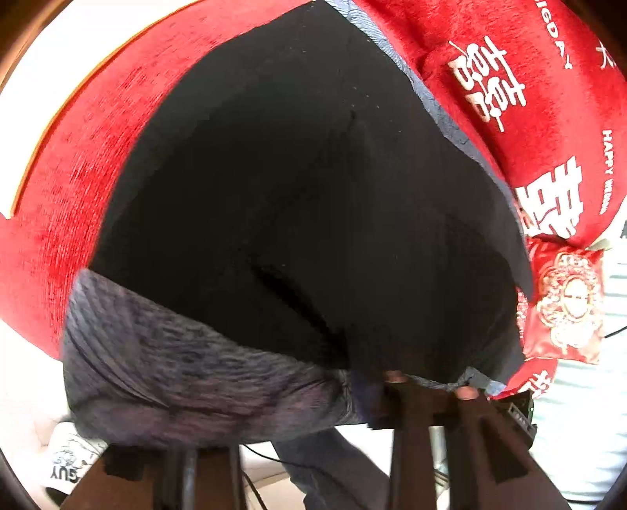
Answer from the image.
**Question:** How far are the spot at pixel (227, 70) and the spot at pixel (214, 195) from each other?
a: 0.025 m b: 0.071 m c: 0.042 m
**Answer:** b

**Question:** how far is it the spot at pixel (282, 117) to the spot at pixel (241, 196)
a: 0.046 m b: 0.090 m c: 0.024 m
**Answer:** a

**Question:** Give the depth of the spot at pixel (508, 175) relative to the camera.
a: 0.201 m b: 0.287 m c: 0.409 m d: 0.583 m
**Answer:** c

**Question:** Tell me the distance from the viewpoint to the spot at pixel (281, 145).
a: 0.201 m b: 0.785 m c: 0.102 m d: 0.397 m
**Answer:** c

**Question:** Estimate the camera's range to the spot at pixel (227, 70).
a: 0.086 m b: 0.135 m c: 0.055 m
**Answer:** a

**Question:** Give me the depth of the spot at pixel (214, 195).
a: 0.041 m b: 0.089 m
**Answer:** b

**Question:** From the camera, how far is the spot at pixel (253, 122)?
a: 0.094 m b: 0.205 m
**Answer:** a

**Question:** does the spot at pixel (282, 117) exceed 0.07 m in distance from the camera
a: Yes b: No
**Answer:** a

